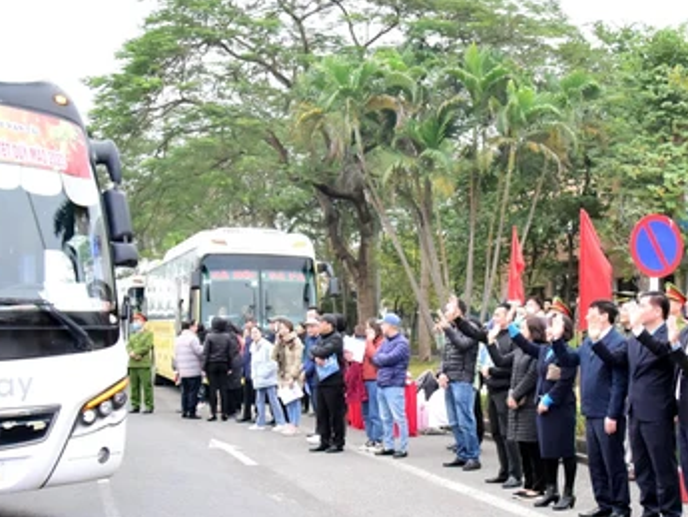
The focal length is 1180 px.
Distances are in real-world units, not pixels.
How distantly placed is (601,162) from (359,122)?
5933mm

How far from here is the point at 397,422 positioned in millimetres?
14020

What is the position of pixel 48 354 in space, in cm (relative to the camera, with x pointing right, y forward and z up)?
(-203, 822, -66)

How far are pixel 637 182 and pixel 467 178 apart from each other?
4.25m

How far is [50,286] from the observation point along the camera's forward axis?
8371 mm

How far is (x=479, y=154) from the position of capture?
89.0ft

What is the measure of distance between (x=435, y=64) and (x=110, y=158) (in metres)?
19.1

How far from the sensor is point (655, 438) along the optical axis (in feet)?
29.2

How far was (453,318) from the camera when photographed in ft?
38.1

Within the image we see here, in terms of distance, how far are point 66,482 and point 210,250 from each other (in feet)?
50.5

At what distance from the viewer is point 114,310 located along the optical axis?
8.78m

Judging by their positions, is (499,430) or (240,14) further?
(240,14)

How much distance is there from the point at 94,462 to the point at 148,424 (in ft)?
34.1

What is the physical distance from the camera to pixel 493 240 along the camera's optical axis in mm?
30358

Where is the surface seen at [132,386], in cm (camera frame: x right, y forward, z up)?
(-385, 2169, -233)

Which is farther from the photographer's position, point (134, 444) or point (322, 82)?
point (322, 82)

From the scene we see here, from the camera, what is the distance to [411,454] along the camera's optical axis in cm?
1449

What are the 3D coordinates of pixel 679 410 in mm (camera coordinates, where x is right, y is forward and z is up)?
(2468, 8604, -1115)

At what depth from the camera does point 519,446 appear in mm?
10818

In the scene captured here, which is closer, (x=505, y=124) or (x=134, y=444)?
(x=134, y=444)

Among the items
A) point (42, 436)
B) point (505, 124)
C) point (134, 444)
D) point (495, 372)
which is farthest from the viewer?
point (505, 124)

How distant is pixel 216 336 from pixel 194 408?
1.57m

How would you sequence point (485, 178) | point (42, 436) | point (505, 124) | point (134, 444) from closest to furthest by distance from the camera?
point (42, 436), point (134, 444), point (505, 124), point (485, 178)
